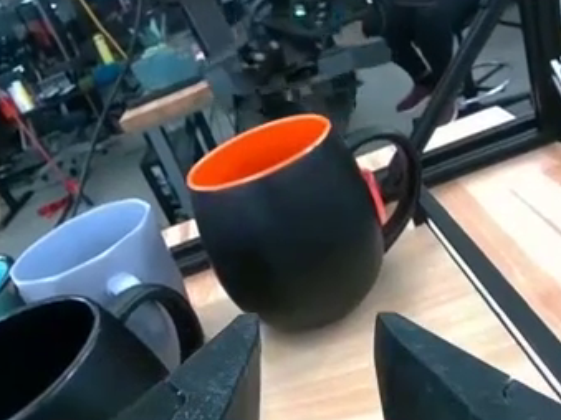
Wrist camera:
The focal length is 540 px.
The mugs at 297,225 has a depth from the camera of 0.292 metres.
